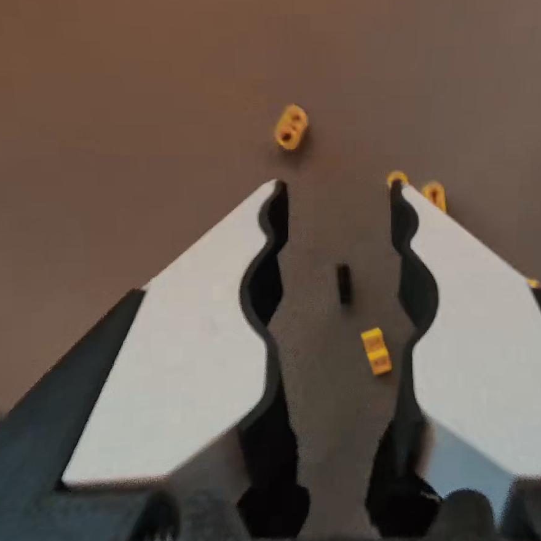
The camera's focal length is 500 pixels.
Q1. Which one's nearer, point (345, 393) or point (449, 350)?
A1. point (449, 350)

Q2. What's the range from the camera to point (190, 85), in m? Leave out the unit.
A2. 0.192

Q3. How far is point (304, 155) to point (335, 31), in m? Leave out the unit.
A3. 0.050

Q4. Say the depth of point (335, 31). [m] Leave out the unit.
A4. 0.187

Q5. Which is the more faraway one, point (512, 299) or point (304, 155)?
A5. point (304, 155)

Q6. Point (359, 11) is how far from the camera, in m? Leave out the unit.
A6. 0.186

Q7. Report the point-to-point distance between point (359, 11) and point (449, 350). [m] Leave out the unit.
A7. 0.158

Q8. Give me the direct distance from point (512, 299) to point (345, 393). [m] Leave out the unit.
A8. 0.127

